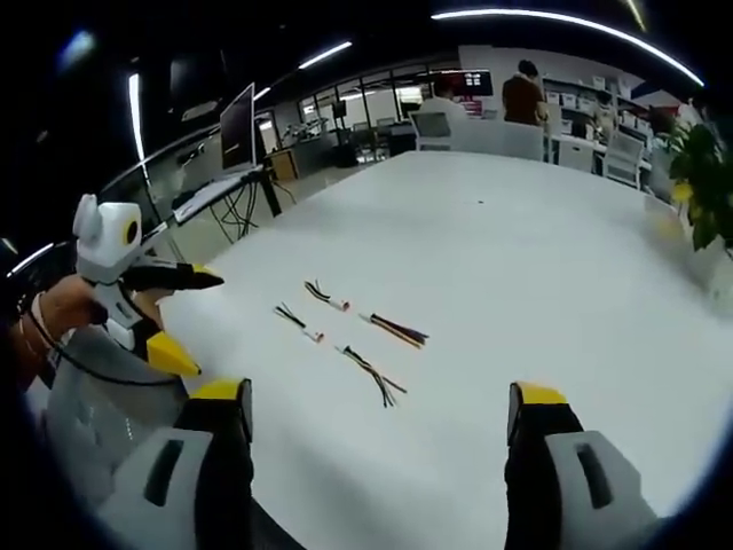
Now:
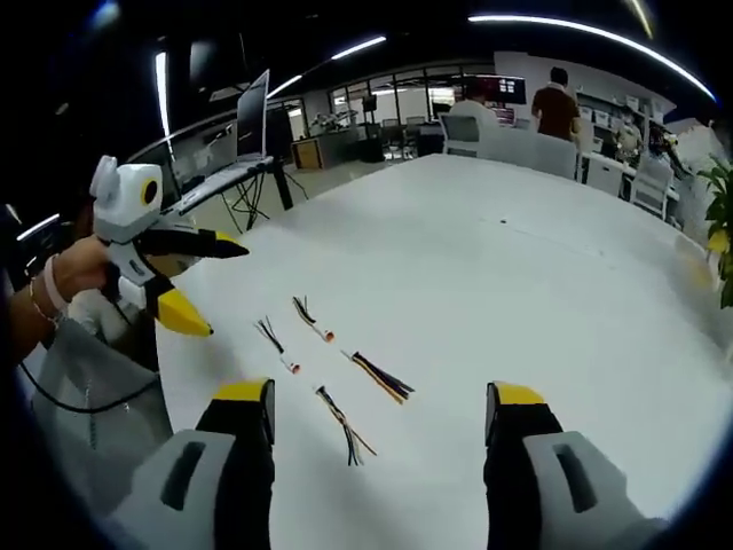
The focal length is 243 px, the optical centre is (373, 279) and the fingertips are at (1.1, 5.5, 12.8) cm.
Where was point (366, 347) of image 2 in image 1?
[380, 309]
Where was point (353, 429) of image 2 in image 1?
[382, 375]
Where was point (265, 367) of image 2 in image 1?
[289, 342]
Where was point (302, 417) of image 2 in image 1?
[334, 375]
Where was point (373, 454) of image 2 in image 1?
[404, 392]
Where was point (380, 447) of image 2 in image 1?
[409, 386]
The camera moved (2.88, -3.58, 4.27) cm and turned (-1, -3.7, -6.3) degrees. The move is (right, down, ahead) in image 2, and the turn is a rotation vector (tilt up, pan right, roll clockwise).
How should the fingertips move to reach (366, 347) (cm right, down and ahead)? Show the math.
Match in image 1: (380, 309)
Lens distortion: small
Without the rotation = (380, 309) rotated by (1, 3.7, 6.3) degrees = (393, 306)
Shift in y = 306 - 347 = -41 px
Pixels from centre = 306 - 279 = 27 px
Depth = (focal length × move down - pixels from centre × move ahead) / shift = (243 × (-3.58) - 27 × 4.27) / (-41) = (-869.94 - 115.29) / (-41) = -985.23 / (-41) = 24.0 cm
Right of the camera ≈ -0.8 cm
Down from the camera ≈ 6.9 cm
Offset = (right, down, depth) - fingertips = (-0.8, 6.9, 24.0) - (1.1, 5.5, 12.8) = (-1.9, 1.4, 11.2) cm
Would closing now pinch that exact spot? no
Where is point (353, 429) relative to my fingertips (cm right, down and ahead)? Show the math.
Match in image 1: (382, 375)
Lens distortion: too large to triangulate
Depth ≈ 17.0 cm
Right of the camera ≈ -1.7 cm
Down from the camera ≈ 12.2 cm
Offset = (right, down, depth) - fingertips = (-1.7, 12.2, 17.0) - (1.1, 5.5, 12.8) = (-2.8, 6.7, 4.2) cm
Would closing now pinch that exact spot? no
